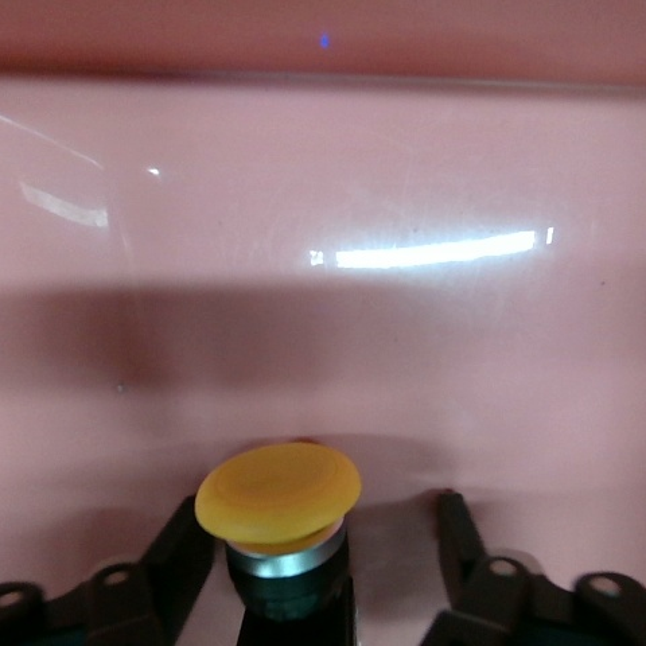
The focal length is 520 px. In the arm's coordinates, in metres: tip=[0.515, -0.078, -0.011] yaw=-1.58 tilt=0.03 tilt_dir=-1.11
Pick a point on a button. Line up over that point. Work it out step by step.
Button: at (277, 494)
Going straight down, the gripper lands at: (324, 514)
Error right in the image ≈ -0.009 m
Error up in the image ≈ 0.023 m
Image right, in the arm's axes = (cos(yaw), sin(yaw)) = (cos(-1.58), sin(-1.58)) = (-0.009, -1.000)
Image up, in the arm's axes = (-sin(yaw), cos(yaw)) = (1.000, -0.009)
Move = error right × image right + error up × image up = -0.009 × (-0.009, -1.000) + 0.023 × (1.000, -0.009) = (0.023, 0.009) m
New position = tip + move = (0.515, -0.078) + (0.023, 0.009) = (0.538, -0.069) m
Length of the move = √(0.023² + 0.009²) = 0.025 m
Lined up before the move (within 0.02 m)? 0.025 ≥ 0.02, so no
